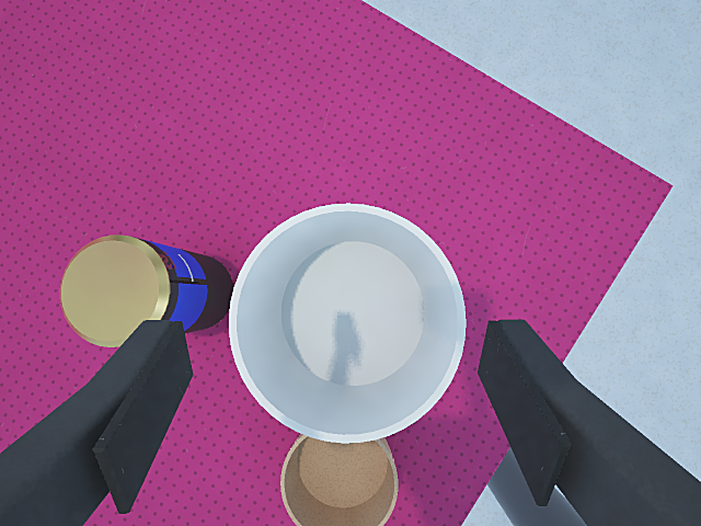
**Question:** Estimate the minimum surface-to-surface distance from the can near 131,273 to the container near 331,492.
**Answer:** 11.3 centimetres

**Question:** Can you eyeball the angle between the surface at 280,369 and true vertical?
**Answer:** 1°

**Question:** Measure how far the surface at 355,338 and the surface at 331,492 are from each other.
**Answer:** 12.6 centimetres

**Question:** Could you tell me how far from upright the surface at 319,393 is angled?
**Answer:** 2°

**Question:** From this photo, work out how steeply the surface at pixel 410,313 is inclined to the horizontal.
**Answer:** 0°

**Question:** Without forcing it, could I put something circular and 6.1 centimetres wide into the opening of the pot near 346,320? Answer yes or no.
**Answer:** yes

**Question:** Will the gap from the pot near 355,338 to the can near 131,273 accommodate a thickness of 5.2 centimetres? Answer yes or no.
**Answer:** no

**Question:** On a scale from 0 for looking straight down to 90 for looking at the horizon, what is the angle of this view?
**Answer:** 5°

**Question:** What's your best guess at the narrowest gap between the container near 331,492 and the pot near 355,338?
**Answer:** 1.1 centimetres

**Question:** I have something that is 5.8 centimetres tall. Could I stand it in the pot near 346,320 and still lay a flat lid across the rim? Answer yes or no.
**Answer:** yes

